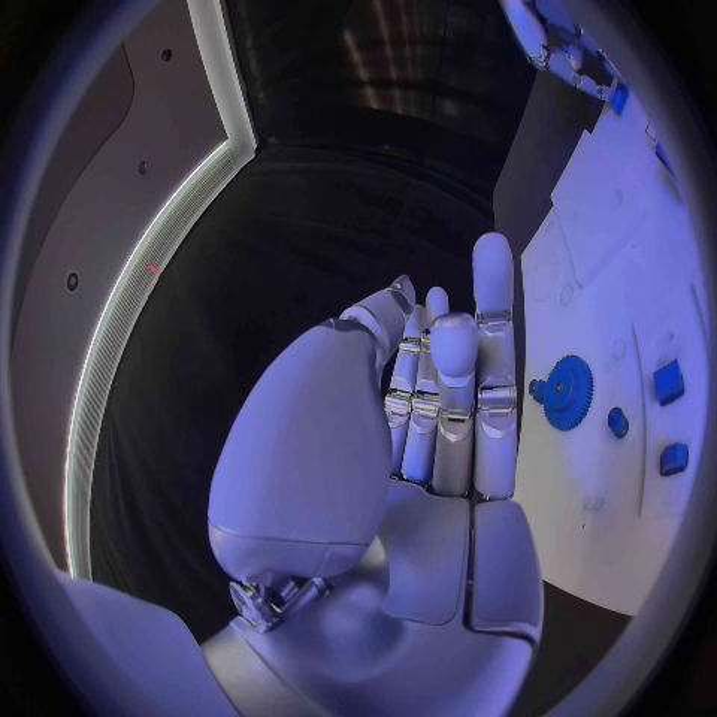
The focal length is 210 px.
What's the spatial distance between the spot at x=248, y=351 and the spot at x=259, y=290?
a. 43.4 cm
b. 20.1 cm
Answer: b. 20.1 cm
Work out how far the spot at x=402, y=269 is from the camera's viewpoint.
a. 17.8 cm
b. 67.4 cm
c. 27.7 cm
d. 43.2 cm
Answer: b. 67.4 cm
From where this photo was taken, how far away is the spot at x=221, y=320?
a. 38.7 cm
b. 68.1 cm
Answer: b. 68.1 cm
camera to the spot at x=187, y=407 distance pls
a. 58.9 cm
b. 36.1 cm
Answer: a. 58.9 cm
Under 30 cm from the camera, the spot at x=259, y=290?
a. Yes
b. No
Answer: b. No
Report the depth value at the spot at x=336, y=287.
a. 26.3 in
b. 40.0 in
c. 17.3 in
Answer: a. 26.3 in
